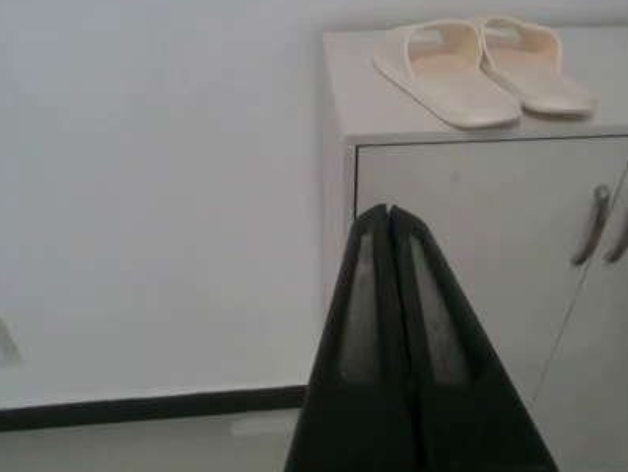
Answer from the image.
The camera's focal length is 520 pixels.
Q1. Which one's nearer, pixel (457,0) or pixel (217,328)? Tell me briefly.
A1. pixel (457,0)

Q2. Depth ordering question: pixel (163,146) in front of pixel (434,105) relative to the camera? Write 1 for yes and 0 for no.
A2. 0

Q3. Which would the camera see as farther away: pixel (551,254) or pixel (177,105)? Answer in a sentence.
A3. Pixel (177,105) lies farther out.

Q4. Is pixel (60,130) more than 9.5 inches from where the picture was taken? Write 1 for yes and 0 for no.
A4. 1

